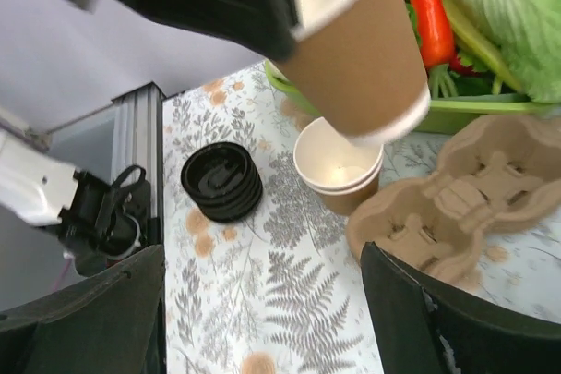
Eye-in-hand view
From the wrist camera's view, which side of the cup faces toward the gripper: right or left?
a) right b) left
b
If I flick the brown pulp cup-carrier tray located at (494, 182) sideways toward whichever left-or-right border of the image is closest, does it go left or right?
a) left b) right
b
